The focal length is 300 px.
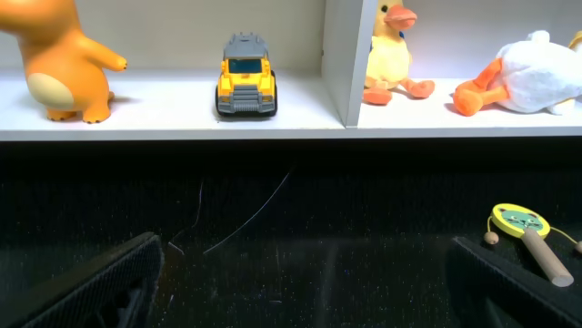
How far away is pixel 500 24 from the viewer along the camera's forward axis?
15.36 inches

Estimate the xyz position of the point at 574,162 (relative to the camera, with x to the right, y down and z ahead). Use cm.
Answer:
(42.5, -0.3, 42.9)

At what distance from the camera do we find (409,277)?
266mm

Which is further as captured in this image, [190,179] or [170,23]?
[170,23]

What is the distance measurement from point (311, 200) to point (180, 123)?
170 mm

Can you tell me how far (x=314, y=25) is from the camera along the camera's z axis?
16.34 inches

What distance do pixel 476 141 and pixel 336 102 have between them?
0.971 ft

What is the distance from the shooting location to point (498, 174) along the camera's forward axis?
0.399 m

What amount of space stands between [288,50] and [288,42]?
11 mm

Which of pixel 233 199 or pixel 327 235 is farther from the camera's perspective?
pixel 233 199

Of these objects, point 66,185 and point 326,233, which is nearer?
point 326,233

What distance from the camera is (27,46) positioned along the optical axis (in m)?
0.249

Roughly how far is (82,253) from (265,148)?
0.849 feet

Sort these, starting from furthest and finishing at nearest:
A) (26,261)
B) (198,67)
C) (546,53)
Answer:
(198,67), (546,53), (26,261)

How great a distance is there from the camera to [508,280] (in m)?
0.068

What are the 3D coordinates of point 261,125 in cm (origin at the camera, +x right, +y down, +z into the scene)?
(-2.3, -3.9, 29.5)

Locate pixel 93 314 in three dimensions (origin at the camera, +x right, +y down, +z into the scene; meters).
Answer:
(-0.046, 0.036, 0.069)

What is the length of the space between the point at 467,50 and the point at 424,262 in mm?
306

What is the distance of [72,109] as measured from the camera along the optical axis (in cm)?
28.7

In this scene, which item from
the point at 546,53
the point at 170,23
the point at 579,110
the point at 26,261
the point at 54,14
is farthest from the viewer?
the point at 170,23

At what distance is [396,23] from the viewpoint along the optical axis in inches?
12.71

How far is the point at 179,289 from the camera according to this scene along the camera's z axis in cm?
25.2

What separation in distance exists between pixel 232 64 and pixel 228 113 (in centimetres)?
5.1
